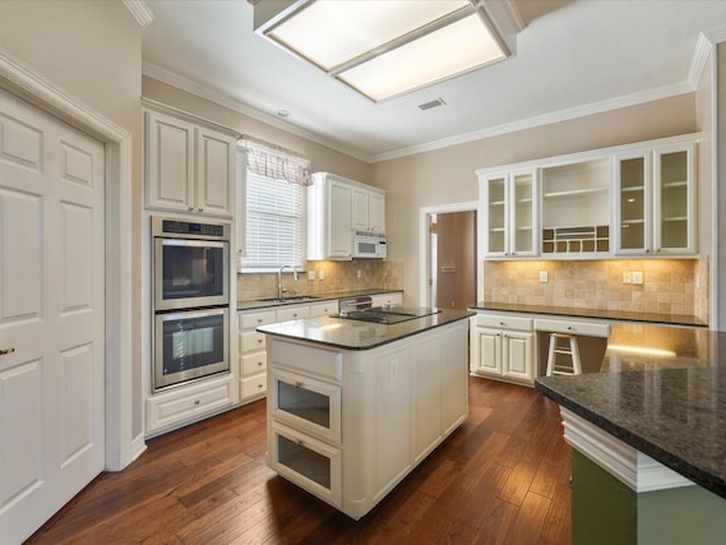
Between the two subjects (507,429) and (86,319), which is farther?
(507,429)

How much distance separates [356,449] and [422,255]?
360cm

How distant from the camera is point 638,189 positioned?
10.7 feet

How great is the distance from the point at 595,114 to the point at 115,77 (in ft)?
14.1

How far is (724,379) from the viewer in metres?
0.94

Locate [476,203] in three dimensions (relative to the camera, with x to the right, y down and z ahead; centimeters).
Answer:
(148, -89, 447)

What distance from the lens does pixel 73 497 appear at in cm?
199

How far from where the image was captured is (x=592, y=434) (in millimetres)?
799

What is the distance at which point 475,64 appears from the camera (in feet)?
6.96

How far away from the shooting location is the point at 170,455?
2430mm

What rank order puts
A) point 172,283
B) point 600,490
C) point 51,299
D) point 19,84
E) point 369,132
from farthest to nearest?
point 369,132 → point 172,283 → point 51,299 → point 19,84 → point 600,490

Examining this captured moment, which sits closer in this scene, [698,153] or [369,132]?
[698,153]

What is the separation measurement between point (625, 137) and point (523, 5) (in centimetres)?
211

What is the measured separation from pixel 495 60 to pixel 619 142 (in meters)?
2.38

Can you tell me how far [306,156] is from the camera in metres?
4.49

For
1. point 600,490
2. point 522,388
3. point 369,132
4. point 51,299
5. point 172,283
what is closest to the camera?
point 600,490

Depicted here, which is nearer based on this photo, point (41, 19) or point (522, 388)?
point (41, 19)

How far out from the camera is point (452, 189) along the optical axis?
4720mm

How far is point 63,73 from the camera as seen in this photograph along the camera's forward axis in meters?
1.83

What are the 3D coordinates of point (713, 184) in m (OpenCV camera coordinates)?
(2.59, -0.65, 2.50)

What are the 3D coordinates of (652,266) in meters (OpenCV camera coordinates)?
(2.86, -0.06, 3.35)

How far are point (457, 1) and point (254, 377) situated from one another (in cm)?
315

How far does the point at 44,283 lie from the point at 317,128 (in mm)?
3347
